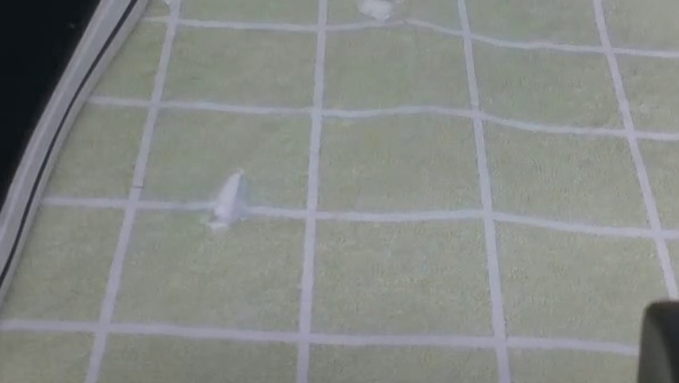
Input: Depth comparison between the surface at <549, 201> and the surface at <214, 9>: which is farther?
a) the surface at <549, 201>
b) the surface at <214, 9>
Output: b
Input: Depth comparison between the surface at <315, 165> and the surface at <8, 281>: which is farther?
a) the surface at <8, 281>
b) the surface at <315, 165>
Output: b
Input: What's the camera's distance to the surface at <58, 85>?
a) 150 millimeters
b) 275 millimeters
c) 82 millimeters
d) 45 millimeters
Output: b
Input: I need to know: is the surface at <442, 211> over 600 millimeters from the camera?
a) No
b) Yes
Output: a
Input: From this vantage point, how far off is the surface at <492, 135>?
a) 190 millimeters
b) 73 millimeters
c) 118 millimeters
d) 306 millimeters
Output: d
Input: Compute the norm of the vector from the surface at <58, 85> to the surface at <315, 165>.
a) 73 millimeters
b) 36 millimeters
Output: a
